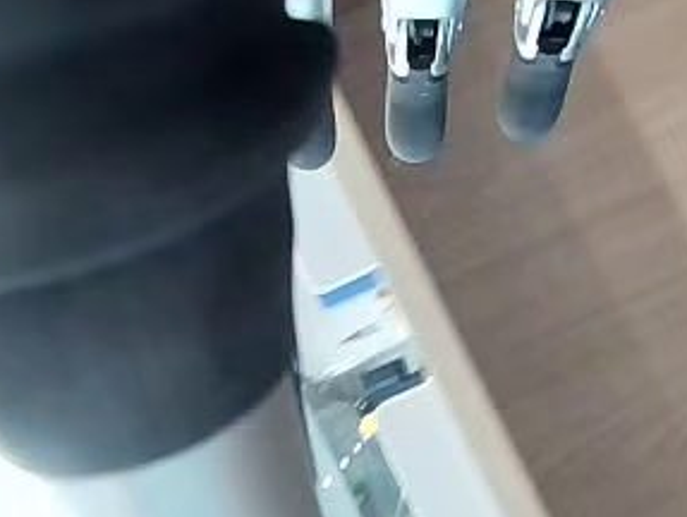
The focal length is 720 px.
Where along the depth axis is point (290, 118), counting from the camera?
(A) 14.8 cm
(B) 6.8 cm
B
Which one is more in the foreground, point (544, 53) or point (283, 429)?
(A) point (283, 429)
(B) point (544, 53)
A
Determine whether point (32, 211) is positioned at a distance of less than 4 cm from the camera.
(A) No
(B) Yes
A
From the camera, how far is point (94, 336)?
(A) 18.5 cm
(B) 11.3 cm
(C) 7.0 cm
C
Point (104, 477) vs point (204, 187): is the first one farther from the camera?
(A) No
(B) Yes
B
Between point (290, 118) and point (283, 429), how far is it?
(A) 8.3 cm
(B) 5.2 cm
B
